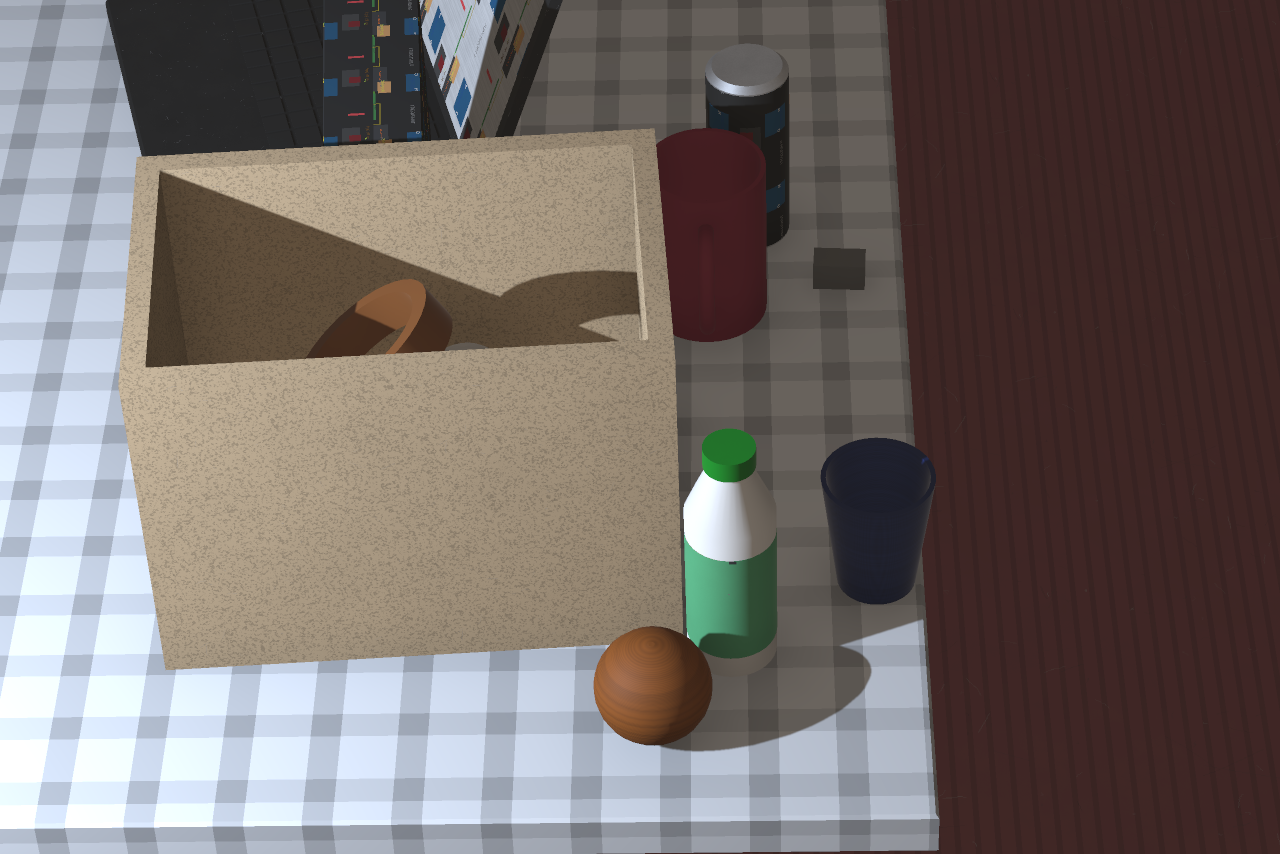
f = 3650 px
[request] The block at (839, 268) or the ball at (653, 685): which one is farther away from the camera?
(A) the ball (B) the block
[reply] B
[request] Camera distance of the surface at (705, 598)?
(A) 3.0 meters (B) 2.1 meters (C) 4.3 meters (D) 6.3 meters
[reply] B
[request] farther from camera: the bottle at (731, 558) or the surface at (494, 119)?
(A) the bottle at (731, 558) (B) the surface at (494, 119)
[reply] B
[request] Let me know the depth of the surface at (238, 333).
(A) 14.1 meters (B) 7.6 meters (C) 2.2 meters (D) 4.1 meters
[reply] C
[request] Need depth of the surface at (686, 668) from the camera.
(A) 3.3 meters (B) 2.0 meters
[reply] B
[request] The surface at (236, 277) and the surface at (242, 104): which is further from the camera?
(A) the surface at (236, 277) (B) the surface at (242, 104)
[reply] B
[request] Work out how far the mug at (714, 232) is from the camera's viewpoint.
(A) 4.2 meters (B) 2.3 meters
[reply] B
